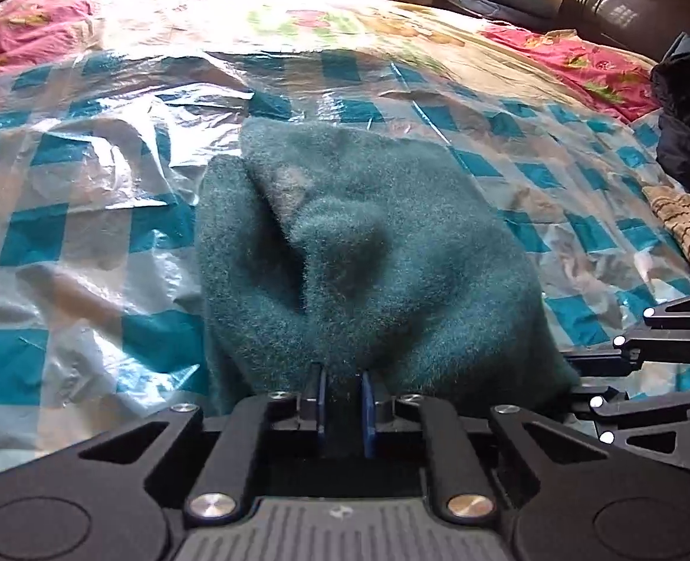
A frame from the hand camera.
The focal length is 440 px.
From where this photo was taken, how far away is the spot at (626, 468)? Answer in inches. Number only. 2.5
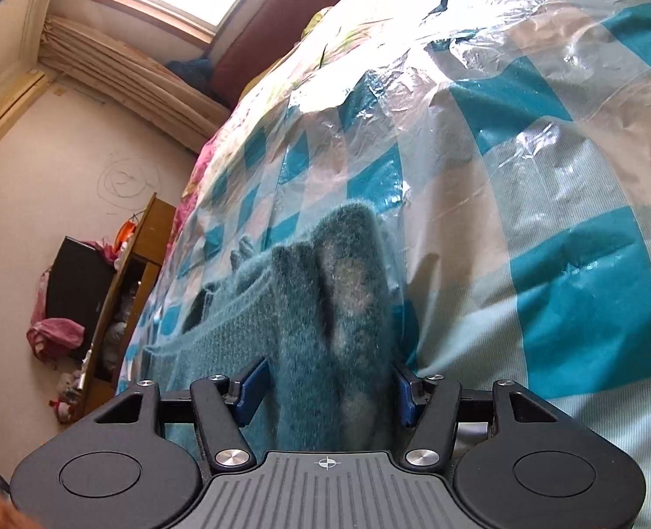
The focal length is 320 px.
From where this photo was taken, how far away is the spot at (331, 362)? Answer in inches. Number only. 4.9
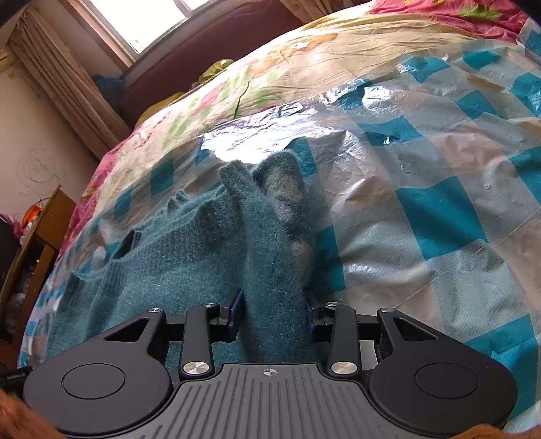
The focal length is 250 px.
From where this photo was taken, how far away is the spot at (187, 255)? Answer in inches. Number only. 6.2
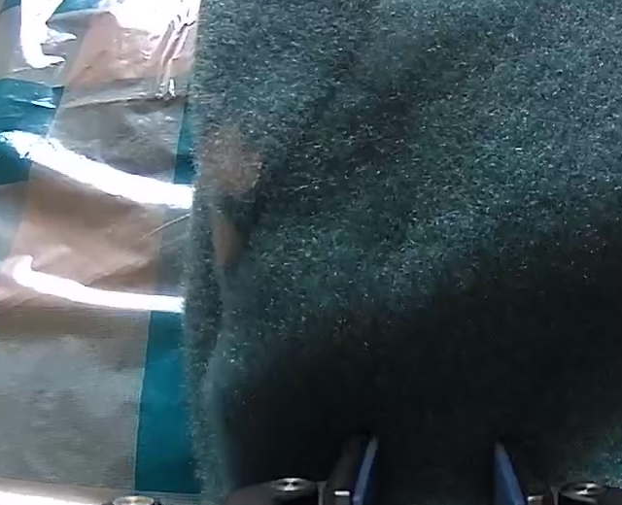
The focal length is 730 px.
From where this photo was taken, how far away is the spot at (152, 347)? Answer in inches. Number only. 8.4
